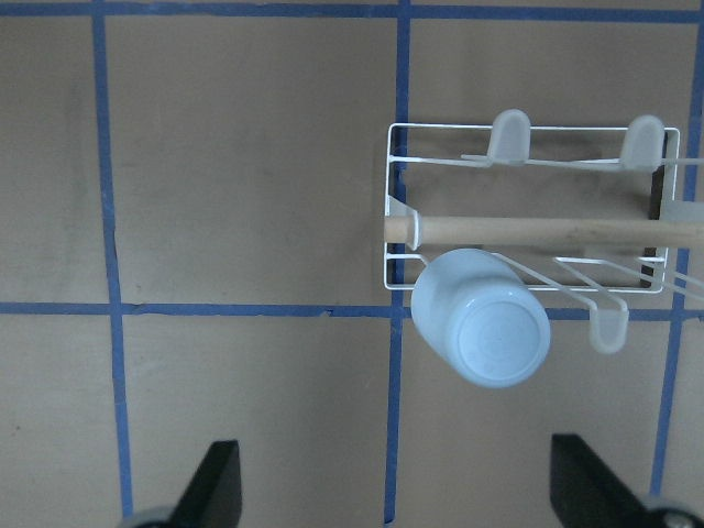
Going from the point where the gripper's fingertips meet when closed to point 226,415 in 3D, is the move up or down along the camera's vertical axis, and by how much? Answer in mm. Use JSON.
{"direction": "down", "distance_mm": 74}

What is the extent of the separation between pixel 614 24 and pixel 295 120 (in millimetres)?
255

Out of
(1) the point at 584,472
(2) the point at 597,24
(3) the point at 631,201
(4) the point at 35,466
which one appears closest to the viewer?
(1) the point at 584,472

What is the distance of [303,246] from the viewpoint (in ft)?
1.389

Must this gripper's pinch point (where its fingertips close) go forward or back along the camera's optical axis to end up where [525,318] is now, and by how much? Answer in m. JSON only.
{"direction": "forward", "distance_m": 0.110}

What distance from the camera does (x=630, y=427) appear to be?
0.454 meters

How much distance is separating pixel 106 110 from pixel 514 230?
1.085 feet

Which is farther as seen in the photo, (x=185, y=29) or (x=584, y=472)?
(x=185, y=29)

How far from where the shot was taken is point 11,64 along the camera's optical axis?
0.394m

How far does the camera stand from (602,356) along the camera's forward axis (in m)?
0.441

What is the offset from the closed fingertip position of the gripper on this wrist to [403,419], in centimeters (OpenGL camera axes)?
(3.2, -7.8, -29.2)

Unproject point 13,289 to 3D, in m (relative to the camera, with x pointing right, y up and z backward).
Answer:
(-0.286, -0.020, -0.429)

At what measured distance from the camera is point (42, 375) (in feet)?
1.455

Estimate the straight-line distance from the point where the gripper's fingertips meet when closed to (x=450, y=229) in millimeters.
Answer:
119

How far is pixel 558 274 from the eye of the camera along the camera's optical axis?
0.427m

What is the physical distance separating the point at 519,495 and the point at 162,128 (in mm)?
445

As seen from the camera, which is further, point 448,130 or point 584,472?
point 448,130

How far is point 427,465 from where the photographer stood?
0.461m

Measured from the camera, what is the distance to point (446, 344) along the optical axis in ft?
0.915

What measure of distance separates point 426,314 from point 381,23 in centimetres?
22.8

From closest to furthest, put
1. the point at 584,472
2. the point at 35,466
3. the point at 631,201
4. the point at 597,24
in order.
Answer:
the point at 584,472 → the point at 597,24 → the point at 631,201 → the point at 35,466

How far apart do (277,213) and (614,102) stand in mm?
281

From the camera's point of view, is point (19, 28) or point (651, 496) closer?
point (19, 28)

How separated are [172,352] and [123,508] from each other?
0.527 ft

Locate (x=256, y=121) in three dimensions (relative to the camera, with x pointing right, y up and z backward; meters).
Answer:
(-0.076, 0.114, -0.404)

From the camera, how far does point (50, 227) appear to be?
41.9cm

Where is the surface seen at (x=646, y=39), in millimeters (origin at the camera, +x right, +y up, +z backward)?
(225, 174, -391)
